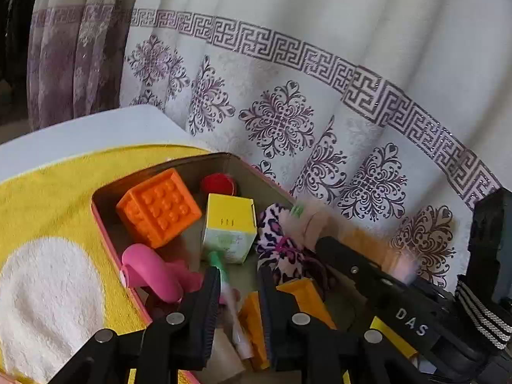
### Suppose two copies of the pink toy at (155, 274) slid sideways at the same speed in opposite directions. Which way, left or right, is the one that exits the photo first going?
left

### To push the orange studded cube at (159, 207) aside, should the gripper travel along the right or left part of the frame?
left

